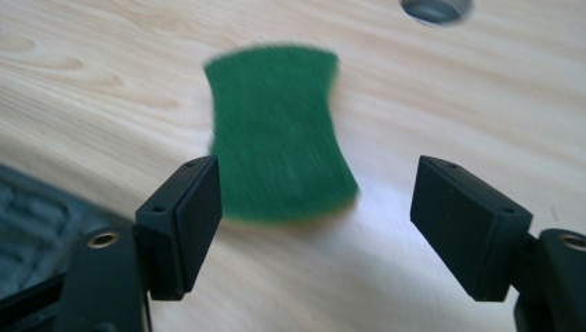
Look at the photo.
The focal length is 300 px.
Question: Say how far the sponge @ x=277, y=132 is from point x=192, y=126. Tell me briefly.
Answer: The distance of the sponge @ x=277, y=132 from point x=192, y=126 is about 6.7 cm.

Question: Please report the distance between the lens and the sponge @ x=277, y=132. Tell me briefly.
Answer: Seen from the camera, the sponge @ x=277, y=132 lies at a depth of 14.5 cm.

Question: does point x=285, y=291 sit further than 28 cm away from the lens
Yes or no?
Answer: no

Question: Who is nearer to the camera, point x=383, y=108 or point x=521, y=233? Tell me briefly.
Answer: Looking at point x=383, y=108 and point x=521, y=233, what sits nearer the lens is point x=521, y=233.

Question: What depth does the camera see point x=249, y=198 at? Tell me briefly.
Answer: Relative to the camera, point x=249, y=198 sits at a depth of 13.4 cm.

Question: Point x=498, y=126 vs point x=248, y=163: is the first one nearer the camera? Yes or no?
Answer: no

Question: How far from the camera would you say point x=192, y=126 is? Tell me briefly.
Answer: Seen from the camera, point x=192, y=126 lies at a depth of 18.4 cm.

